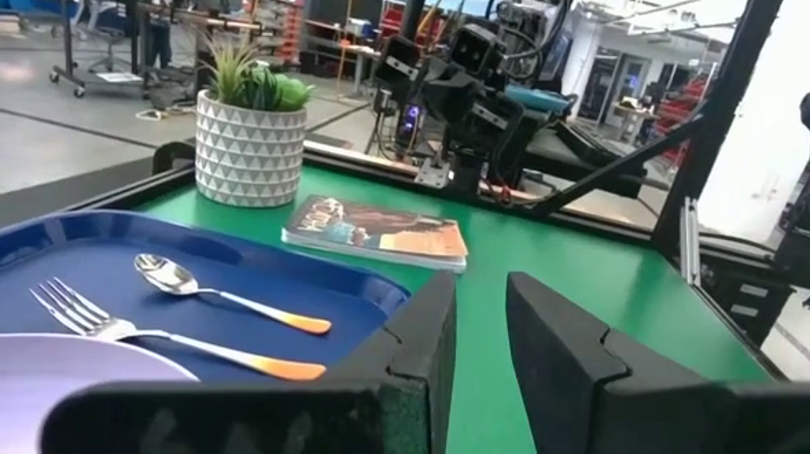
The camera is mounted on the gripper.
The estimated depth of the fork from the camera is 39.4 centimeters.
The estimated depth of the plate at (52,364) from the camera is 30.3 centimeters.
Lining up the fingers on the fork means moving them 33.7 centimeters left and 16.8 centimeters down.
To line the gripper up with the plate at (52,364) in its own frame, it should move 28.0 centimeters left and 14.7 centimeters down.
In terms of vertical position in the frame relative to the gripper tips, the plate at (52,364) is further down.
